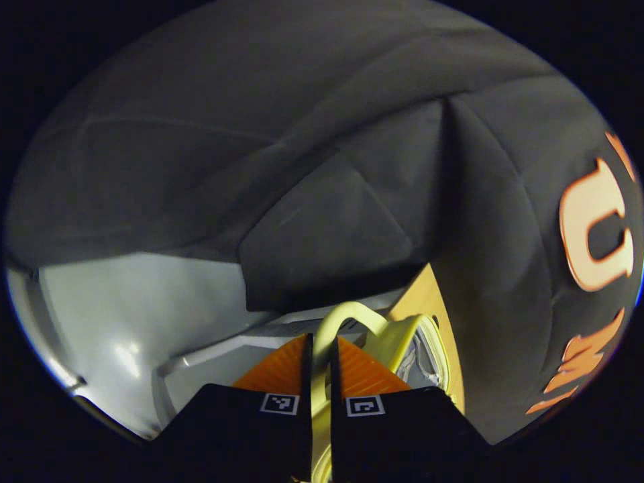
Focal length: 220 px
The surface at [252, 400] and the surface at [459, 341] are 79.8 cm apart.
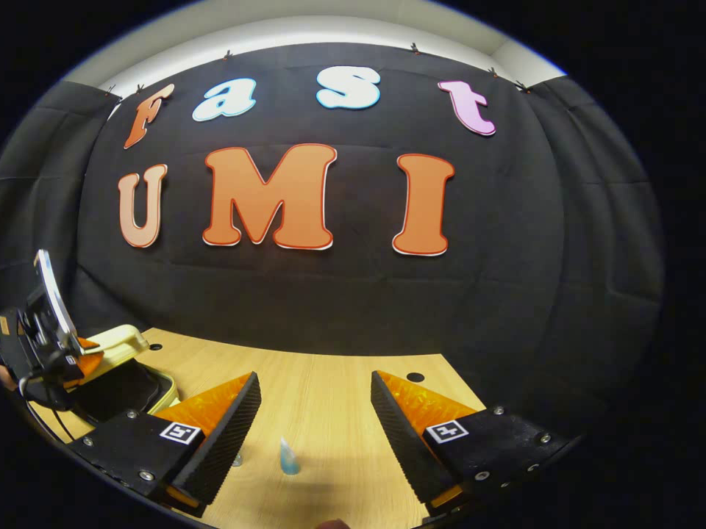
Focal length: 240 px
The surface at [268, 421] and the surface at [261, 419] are 1.7 cm apart.
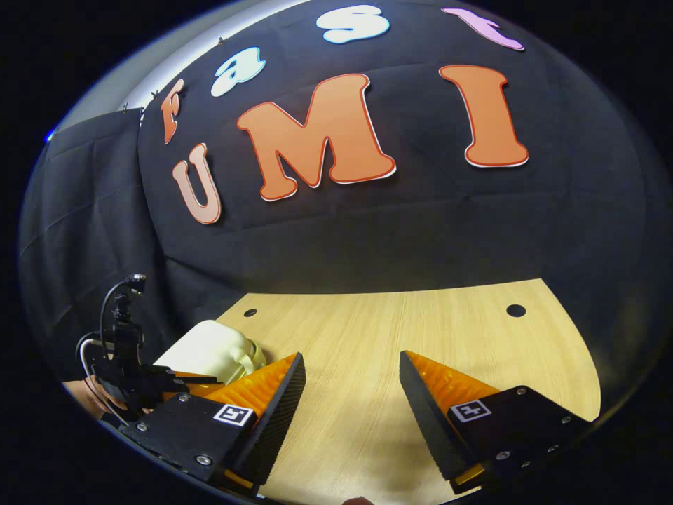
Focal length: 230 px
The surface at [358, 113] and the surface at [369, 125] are 3.8 cm apart.
